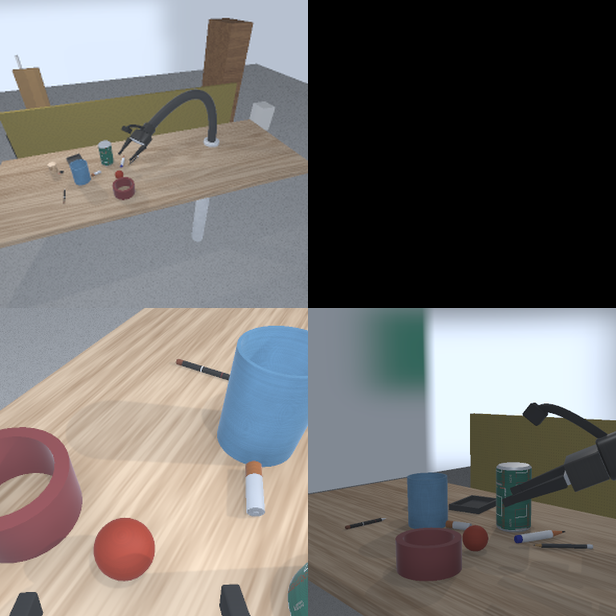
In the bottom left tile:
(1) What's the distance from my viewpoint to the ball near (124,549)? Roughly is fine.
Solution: I'd say 18 centimetres.
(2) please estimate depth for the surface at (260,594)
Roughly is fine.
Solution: Maybe 20 centimetres.
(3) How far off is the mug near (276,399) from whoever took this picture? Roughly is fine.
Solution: The camera is 22 centimetres from the mug near (276,399).
